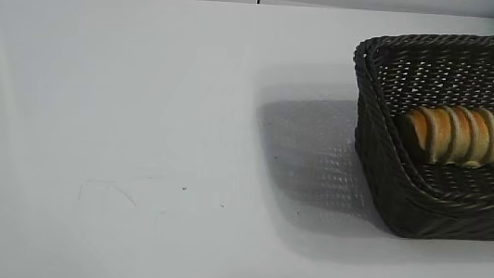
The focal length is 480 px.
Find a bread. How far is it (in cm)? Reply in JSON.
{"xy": [450, 134], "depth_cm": 49.2}
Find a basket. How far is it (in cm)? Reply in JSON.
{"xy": [383, 177], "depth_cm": 44.5}
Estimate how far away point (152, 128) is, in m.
0.538
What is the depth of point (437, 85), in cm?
53.9
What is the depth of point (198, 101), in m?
0.565
